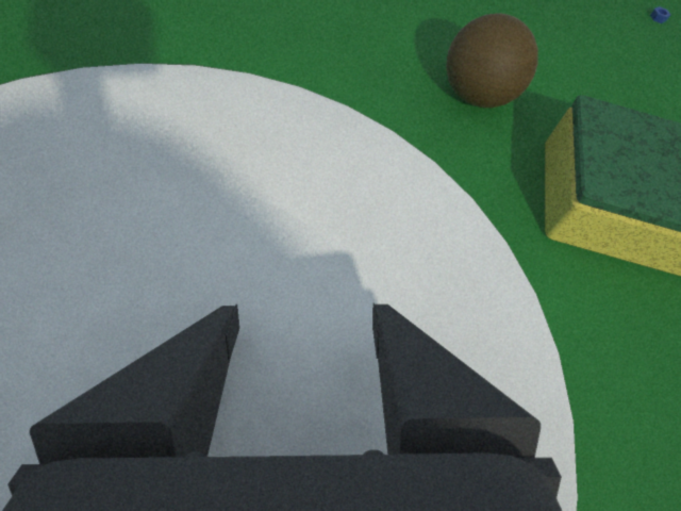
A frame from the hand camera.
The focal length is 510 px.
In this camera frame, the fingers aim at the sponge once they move up.
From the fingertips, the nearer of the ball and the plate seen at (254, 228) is the plate.
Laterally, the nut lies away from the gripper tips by 8.8 inches right.
